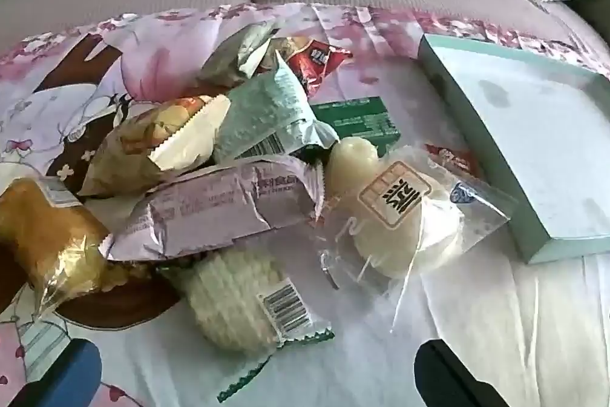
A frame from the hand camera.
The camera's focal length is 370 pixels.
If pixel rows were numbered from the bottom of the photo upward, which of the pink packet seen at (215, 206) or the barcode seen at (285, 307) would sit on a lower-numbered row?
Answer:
the barcode
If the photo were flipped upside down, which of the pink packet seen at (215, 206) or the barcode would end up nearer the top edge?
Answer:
the barcode
